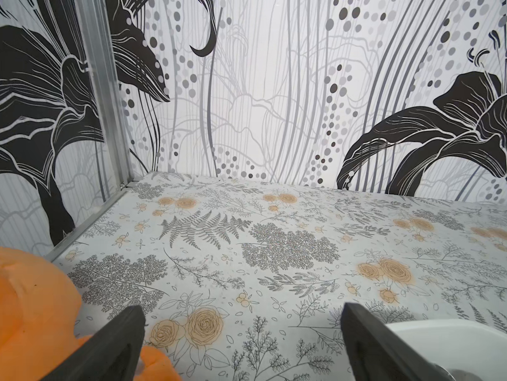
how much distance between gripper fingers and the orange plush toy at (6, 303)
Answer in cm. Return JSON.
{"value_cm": 17.8}
